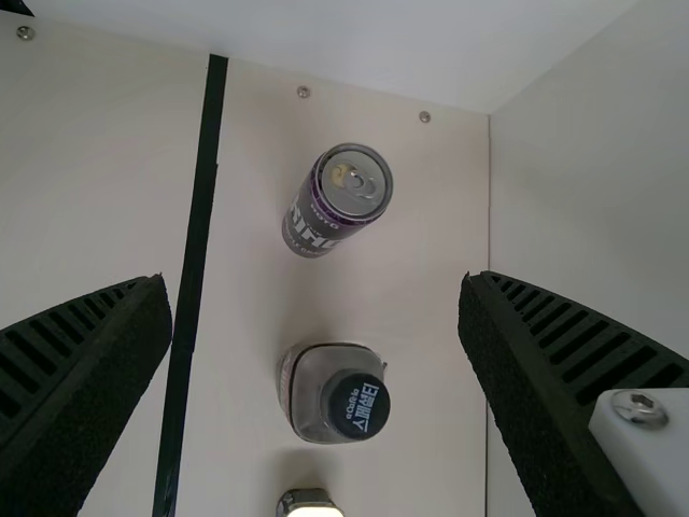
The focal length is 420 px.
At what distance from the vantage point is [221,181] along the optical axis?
409 mm

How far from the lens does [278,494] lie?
37.9cm

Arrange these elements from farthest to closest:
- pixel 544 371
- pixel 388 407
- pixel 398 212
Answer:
pixel 398 212, pixel 388 407, pixel 544 371

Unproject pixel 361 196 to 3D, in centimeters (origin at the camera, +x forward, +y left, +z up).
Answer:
(28.2, -1.1, 4.1)

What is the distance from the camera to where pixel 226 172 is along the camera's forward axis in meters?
0.41

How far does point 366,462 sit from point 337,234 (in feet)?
0.77

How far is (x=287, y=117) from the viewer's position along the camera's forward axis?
437 millimetres

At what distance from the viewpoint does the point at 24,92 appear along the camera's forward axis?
1.225 ft

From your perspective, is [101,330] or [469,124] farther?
[469,124]

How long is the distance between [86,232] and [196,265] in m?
0.10

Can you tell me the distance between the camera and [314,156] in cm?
43.9

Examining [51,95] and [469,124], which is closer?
[51,95]

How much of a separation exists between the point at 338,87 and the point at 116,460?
41.3 cm

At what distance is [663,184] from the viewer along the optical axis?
0.30 m

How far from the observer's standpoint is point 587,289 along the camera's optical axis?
349 mm

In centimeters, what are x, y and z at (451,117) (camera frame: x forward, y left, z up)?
(49.3, -12.4, 16.4)

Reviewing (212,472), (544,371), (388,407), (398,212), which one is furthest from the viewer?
(398,212)

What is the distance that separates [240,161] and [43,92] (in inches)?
7.17

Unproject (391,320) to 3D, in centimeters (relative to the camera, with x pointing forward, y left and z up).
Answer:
(43.4, -4.7, -6.4)

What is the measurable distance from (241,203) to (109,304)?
32.3cm

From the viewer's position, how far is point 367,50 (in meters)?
0.41

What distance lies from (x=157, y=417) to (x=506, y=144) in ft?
1.47

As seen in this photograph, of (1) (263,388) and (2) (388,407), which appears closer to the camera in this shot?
(2) (388,407)
